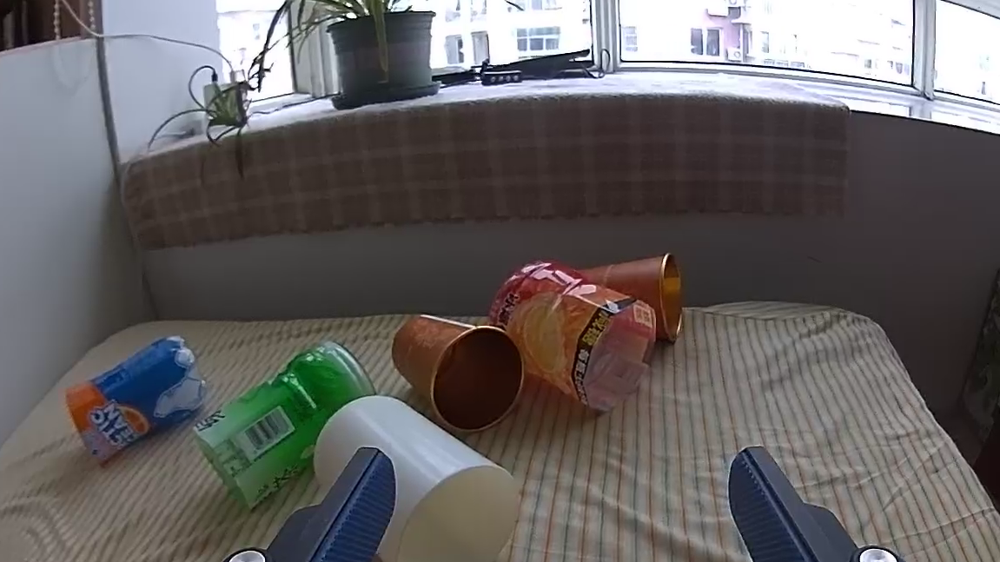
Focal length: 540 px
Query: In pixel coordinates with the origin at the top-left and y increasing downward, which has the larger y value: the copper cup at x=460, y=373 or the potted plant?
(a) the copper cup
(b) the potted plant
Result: a
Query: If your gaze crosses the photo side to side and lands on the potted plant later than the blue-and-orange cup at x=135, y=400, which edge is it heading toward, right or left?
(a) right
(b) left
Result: a
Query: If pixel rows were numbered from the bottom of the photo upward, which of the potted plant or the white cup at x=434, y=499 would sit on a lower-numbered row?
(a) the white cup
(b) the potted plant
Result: a
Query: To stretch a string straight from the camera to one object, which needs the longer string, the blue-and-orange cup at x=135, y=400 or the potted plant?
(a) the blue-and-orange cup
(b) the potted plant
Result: b
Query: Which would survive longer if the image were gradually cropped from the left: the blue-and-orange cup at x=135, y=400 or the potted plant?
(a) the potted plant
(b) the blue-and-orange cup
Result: a
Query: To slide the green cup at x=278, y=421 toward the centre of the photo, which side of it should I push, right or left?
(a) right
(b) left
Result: b
